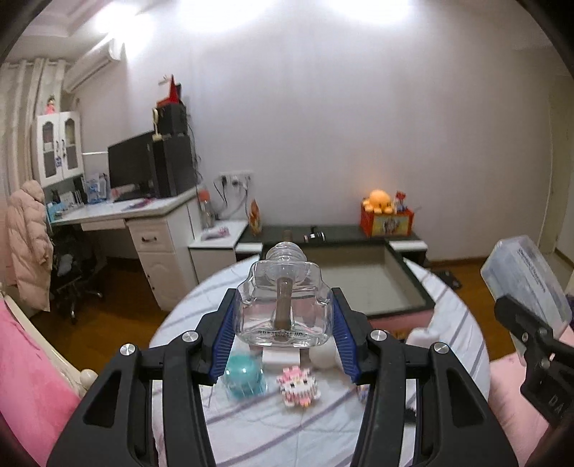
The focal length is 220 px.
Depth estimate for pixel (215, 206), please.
154.9 centimetres.
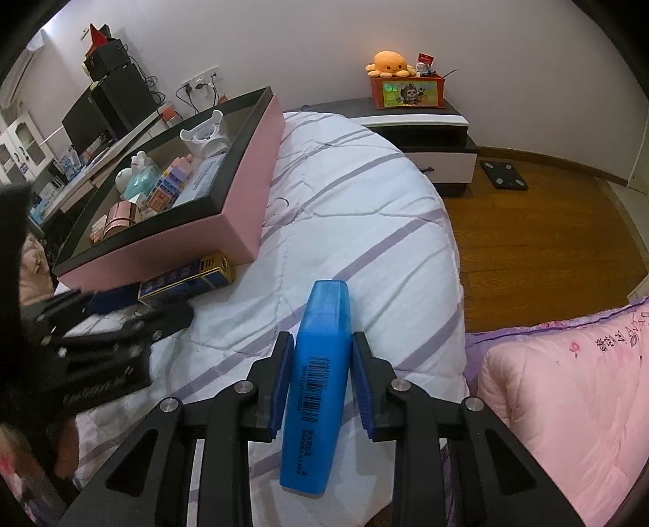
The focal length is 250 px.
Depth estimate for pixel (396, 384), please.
7.6 centimetres.
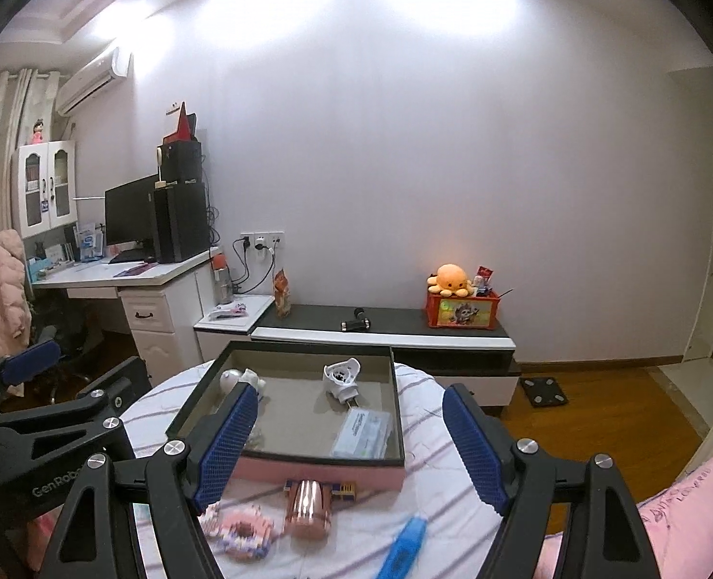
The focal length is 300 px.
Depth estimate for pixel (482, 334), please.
127.5 centimetres.
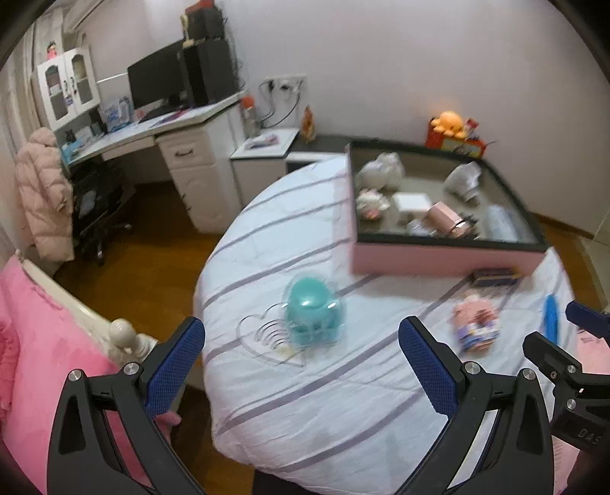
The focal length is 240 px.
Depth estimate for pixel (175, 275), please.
119.7 centimetres.
